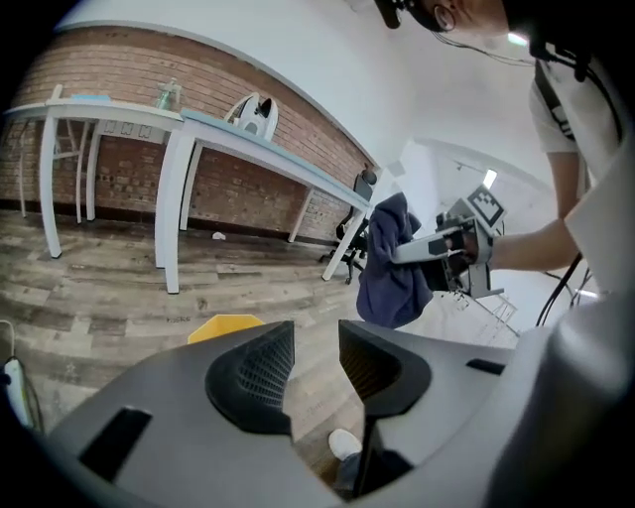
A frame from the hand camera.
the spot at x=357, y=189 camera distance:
4.7 ft
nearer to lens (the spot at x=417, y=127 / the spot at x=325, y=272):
the spot at x=325, y=272
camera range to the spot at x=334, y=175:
5.7 ft
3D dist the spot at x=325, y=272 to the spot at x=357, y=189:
2.9 ft
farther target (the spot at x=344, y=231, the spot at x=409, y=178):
the spot at x=409, y=178
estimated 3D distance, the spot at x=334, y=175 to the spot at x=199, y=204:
4.9 ft
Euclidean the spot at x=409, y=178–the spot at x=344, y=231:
7.6 ft
